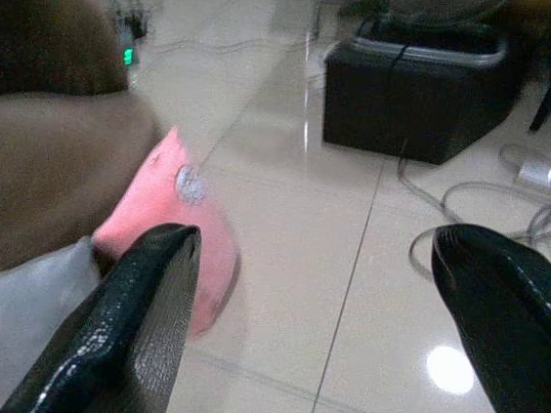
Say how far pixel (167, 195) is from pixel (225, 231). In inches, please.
That's roughly 8.0 in.

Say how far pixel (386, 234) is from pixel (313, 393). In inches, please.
That's roughly 16.4 in.

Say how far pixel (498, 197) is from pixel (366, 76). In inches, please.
That's roughly 18.5 in.

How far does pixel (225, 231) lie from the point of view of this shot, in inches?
About 33.8 in from the camera.

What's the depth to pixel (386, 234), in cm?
Estimated at 97.6 cm.

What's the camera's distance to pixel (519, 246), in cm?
Approximately 7.8 cm.

